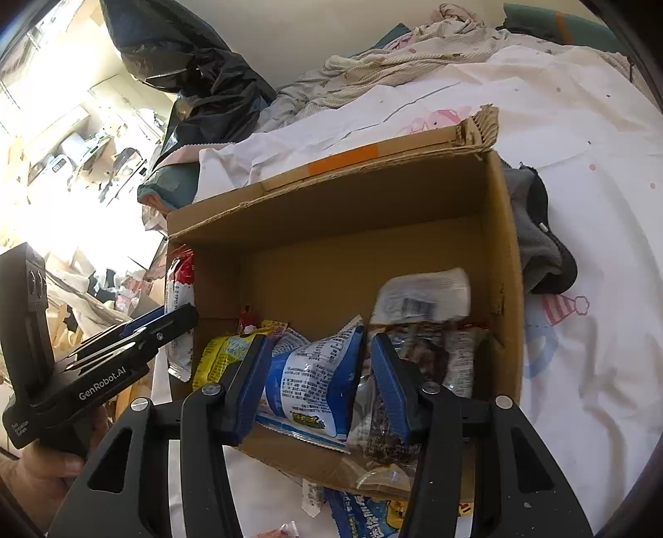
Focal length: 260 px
Prompt: Work out how far the box at <503, 265> is from the camera's viewpoint. Use inches.
Response: 4.1

Prompt: Checking: how far is the spot at pixel <405, 299> from my camera right now, in inches?
Response: 6.9

Prompt: The yellow packet at <223, 351> — depth, in inches?
Response: 8.3

